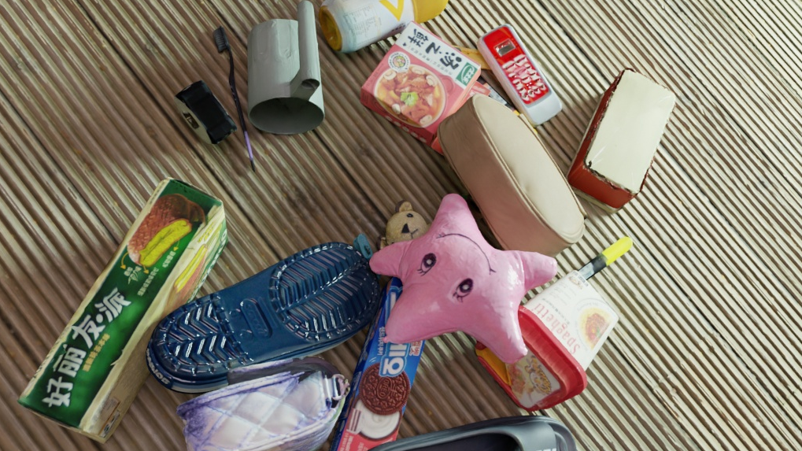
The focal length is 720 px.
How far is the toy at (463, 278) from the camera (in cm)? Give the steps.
Edge pixels: (370, 268), (558, 268)
Real span ≈ 18.8 cm
Span in pixels = 558 - 370 = 188 px
Distance = focal length · real span / span in pixels = 720 · 18.8 / 188 = 72.0 cm
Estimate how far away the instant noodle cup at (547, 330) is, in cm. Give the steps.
Edge pixels: (504, 391), (608, 303)
Real span ≈ 15.0 cm
Span in pixels = √((608 - 504)² + (391 - 303)²) = 136 px
Distance = focal length · real span / span in pixels = 720 · 15.0 / 136 = 79.4 cm
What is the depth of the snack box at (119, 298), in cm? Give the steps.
Edge pixels: (208, 194), (60, 424)
Real span ≈ 26.0 cm
Span in pixels = √((208 - 60)² + (424 - 194)²) = 274 px
Distance = focal length · real span / span in pixels = 720 · 26.0 / 274 = 68.3 cm
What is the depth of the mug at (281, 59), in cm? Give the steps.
Edge pixels: (301, 1), (313, 129)
Real span ≈ 14.3 cm
Span in pixels = √((313 - 301)² + (129 - 1)²) = 129 px
Distance = focal length · real span / span in pixels = 720 · 14.3 / 129 = 79.8 cm
